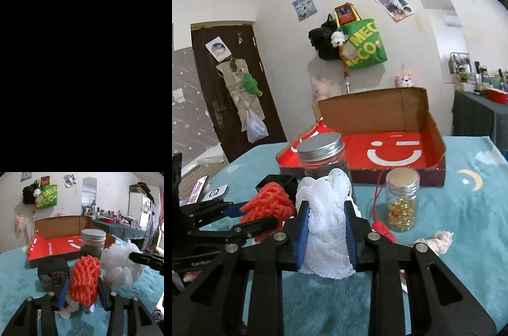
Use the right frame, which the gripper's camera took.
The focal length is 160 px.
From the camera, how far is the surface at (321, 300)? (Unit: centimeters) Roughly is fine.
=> 13 cm
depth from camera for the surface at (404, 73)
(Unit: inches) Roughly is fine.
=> 40 in
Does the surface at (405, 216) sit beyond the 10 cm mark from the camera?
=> yes
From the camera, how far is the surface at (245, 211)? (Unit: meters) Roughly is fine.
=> 0.16 m
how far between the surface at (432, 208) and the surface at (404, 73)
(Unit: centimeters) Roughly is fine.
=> 120 cm
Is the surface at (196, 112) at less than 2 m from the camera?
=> yes
